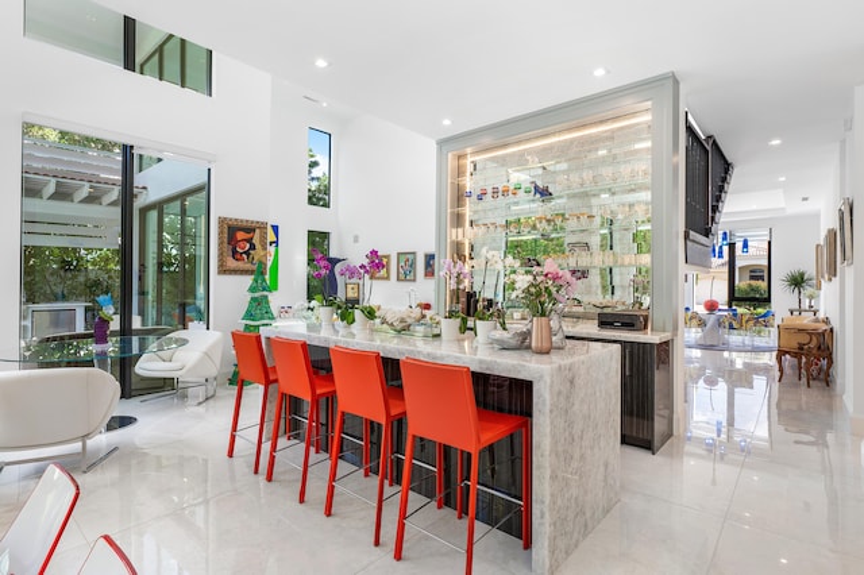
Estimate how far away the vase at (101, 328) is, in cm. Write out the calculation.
Endpoints: (101, 315), (99, 345)
True span ≈ 25.8 cm
Span in the image = √((101 - 99)² + (345 - 315)²) = 30 px
Focal length ≈ 460 px
Depth = focal length × true span / span in the image = 460 × 25.8 / 30 = 395.6 cm
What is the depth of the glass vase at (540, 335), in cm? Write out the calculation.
Endpoints: (541, 316), (541, 354)
True span ≈ 19.6 cm
Span in the image = 354 - 316 = 38 px
Depth = focal length × true span / span in the image = 460 × 19.6 / 38 = 237.3 cm
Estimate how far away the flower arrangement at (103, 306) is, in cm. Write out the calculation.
Endpoints: (105, 293), (109, 322)
True span ≈ 25.2 cm
Span in the image = √((109 - 105)² + (322 - 293)²) = 29 px
Depth = focal length × true span / span in the image = 460 × 25.2 / 29 = 399.7 cm
